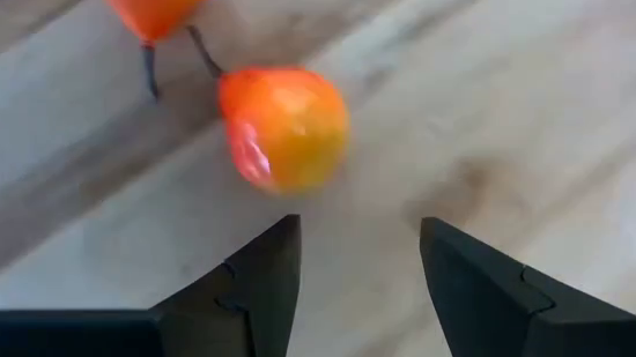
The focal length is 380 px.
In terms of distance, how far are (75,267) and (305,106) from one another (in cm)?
8.2

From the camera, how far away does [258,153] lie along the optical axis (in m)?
0.087

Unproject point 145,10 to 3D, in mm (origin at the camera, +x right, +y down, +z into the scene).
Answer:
(-39, -37, 83)

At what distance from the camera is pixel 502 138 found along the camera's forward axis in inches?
4.94

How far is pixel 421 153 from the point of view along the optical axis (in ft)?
0.398

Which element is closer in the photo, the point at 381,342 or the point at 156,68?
the point at 156,68

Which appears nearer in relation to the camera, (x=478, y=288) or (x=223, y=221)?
(x=478, y=288)

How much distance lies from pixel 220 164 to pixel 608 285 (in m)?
0.158

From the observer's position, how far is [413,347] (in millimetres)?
136

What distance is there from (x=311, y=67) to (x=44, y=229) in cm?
8.8

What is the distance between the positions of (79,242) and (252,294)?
0.073m

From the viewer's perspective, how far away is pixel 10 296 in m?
0.107

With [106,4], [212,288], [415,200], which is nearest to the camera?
[212,288]

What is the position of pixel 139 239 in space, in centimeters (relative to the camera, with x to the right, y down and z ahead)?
(-5.2, 1.8, 11.1)

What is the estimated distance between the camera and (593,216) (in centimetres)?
14.0

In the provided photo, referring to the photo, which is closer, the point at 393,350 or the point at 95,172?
the point at 95,172

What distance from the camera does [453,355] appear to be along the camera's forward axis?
0.082 m

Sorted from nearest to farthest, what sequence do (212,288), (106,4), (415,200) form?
(212,288), (106,4), (415,200)

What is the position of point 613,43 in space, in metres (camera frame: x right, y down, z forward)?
(0.103, -0.047, 0.126)

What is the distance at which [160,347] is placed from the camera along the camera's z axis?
3.5 centimetres

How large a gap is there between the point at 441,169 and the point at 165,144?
86 mm

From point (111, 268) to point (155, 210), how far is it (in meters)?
0.022

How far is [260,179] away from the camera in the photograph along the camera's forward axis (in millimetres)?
91
